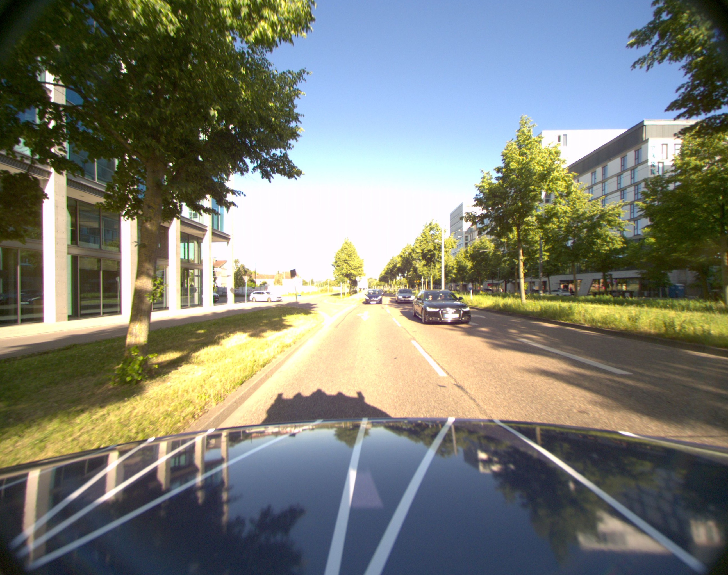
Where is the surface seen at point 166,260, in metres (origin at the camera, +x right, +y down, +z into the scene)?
(-16.35, -2.46, 21.04)

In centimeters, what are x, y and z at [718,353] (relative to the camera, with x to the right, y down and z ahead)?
(760, 137, 551)

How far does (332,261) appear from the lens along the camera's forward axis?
42785 mm

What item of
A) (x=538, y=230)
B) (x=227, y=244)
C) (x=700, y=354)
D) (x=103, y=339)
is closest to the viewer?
(x=700, y=354)

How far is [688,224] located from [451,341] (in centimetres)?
1805

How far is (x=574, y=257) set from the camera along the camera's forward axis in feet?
78.1

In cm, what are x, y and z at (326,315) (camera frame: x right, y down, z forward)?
(-237, 151, 1569)

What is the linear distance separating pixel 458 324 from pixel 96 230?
854 inches

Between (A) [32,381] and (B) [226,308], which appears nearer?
(A) [32,381]

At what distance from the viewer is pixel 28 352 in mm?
7050

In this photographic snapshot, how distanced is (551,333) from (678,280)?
54904 mm

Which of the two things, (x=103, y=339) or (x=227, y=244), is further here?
(x=227, y=244)

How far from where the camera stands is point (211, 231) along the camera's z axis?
78.5ft

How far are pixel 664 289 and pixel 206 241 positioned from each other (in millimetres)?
63215

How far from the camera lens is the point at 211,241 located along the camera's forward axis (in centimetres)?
2380

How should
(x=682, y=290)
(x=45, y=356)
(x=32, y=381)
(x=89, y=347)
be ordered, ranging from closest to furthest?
1. (x=32, y=381)
2. (x=45, y=356)
3. (x=89, y=347)
4. (x=682, y=290)

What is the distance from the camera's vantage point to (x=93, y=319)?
1378 cm

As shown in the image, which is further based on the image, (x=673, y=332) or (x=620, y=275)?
(x=620, y=275)

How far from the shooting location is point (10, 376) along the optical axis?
4.79 meters

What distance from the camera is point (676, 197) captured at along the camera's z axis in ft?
51.7

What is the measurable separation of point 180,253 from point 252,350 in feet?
59.4

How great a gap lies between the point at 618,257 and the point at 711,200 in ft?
75.3

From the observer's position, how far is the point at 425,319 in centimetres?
1096
